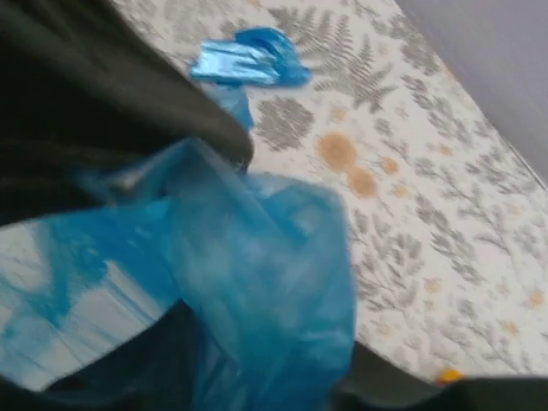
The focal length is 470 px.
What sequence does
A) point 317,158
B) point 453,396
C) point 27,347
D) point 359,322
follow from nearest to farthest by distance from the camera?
point 453,396 < point 27,347 < point 359,322 < point 317,158

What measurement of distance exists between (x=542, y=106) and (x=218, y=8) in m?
0.353

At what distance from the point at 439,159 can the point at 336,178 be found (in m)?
0.120

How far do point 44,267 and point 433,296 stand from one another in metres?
0.354

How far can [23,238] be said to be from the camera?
0.373m

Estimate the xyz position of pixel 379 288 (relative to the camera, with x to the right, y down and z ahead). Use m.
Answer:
(0.099, 0.078, 0.440)

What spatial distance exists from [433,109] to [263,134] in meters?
0.195

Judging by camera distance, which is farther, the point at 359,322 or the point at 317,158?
the point at 317,158

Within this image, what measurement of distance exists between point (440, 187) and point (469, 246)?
0.218ft

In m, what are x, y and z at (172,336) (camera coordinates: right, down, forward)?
(-0.023, 0.030, 0.104)

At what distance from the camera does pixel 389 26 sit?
0.540 meters

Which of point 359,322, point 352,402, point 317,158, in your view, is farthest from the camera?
point 317,158

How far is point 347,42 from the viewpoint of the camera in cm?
52.0

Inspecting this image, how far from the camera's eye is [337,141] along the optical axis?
18.80 inches

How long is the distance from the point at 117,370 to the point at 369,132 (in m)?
0.443

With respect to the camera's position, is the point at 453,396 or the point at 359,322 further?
the point at 359,322

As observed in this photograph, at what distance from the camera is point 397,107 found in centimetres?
50.9

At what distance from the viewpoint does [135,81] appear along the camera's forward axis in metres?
0.074

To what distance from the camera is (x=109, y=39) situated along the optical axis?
79 mm

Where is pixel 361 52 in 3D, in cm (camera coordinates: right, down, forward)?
(9.4, -16.4, 52.0)

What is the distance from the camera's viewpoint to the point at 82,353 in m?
0.357

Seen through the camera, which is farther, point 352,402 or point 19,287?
point 19,287

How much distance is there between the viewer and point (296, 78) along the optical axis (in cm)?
46.8
